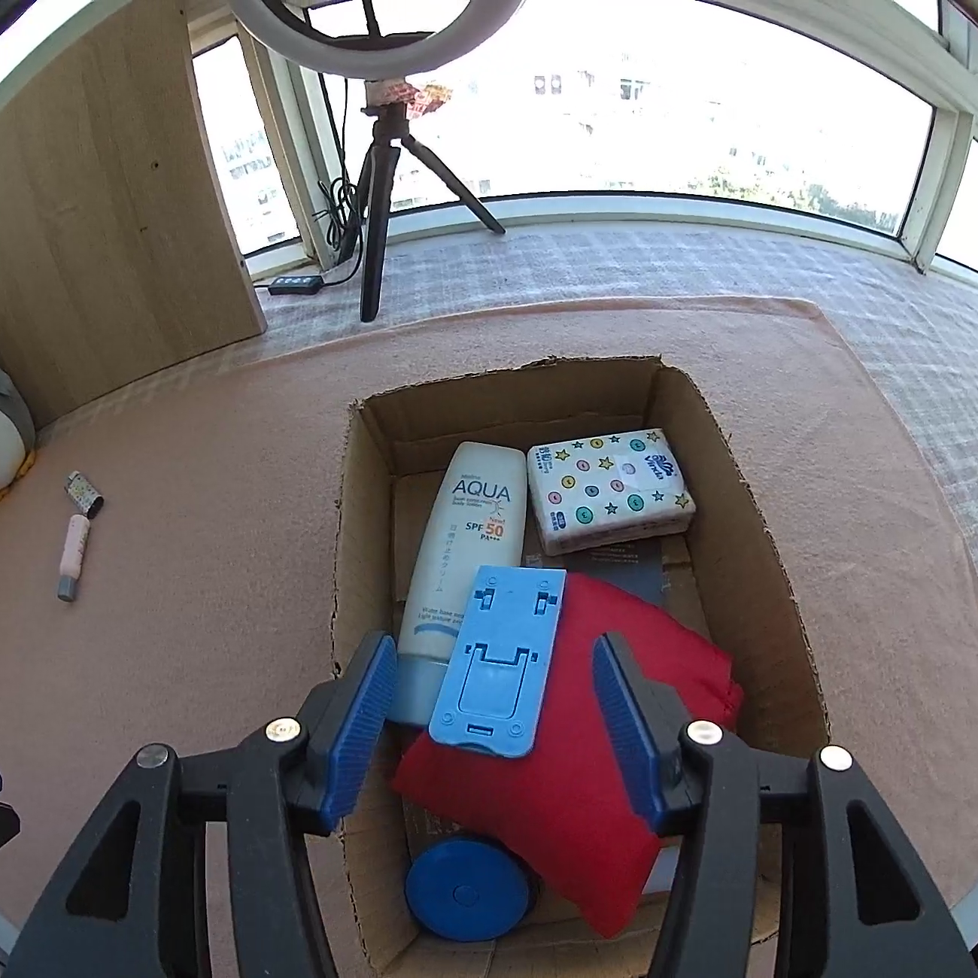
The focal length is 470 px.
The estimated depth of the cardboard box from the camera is 170 mm.
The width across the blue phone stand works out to 35 mm.
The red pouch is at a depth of 130 mm.
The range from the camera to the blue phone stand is 161 mm.
